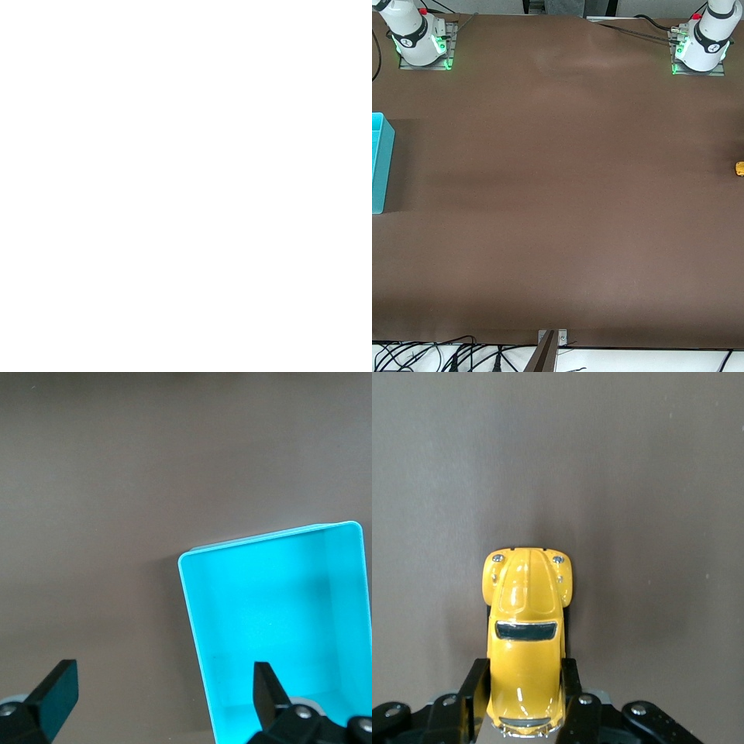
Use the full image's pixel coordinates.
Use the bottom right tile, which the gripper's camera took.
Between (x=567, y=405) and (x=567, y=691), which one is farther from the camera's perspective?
(x=567, y=405)

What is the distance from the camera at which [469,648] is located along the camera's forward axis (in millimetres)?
173

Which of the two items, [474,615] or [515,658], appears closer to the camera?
[515,658]

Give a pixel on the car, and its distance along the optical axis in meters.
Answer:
(526, 634), 0.140 meters

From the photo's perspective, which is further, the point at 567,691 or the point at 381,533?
the point at 381,533

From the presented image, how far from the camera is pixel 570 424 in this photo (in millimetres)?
165

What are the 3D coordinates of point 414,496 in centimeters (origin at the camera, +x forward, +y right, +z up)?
(16.1, -7.9, 3.4)

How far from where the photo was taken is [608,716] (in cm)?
11.4

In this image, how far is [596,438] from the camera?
167mm

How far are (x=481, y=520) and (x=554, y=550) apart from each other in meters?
0.044

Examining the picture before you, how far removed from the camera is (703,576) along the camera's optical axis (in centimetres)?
18.3

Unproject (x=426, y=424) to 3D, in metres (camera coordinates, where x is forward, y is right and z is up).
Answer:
(0.157, -0.071, 0.071)

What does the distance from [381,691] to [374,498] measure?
0.371 feet

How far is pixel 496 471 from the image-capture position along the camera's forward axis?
16.4 cm

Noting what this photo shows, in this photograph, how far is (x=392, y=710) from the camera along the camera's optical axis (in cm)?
10.4

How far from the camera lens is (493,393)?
15.9 cm

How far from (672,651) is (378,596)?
17.7cm

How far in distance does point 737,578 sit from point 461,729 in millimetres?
172
